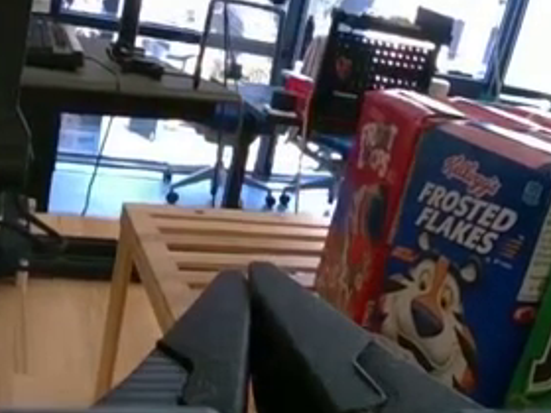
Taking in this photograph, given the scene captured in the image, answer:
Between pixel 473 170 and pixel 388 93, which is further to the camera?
pixel 388 93

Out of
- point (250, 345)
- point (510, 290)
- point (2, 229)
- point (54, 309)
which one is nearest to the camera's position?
point (250, 345)

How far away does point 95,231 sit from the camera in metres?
0.815

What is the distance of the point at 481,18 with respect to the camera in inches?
166.83

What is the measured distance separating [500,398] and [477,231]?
0.203 feet

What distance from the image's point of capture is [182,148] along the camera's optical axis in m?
3.586

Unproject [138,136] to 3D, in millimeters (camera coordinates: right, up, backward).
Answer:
(-769, 392, -3491)

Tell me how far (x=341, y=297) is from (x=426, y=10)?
2.550m

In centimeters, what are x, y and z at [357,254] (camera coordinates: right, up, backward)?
(4.2, -2.5, -34.8)

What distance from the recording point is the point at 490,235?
24.7cm

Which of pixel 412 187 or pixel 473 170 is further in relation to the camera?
pixel 412 187

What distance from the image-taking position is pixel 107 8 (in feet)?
10.137

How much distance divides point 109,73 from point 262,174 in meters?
2.440

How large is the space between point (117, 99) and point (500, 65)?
3.800 meters

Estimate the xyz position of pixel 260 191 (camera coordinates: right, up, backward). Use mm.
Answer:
(-92, 85, -3519)

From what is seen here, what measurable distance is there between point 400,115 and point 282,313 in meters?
0.254

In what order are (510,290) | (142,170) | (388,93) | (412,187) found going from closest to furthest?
1. (510,290)
2. (412,187)
3. (388,93)
4. (142,170)

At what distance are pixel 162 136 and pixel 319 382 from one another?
3549mm

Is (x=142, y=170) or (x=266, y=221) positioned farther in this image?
(x=142, y=170)

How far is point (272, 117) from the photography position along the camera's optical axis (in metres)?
2.530

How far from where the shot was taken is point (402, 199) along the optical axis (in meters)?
0.307

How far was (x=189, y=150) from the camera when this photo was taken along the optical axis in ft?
11.827

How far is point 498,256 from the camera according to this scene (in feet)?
0.801
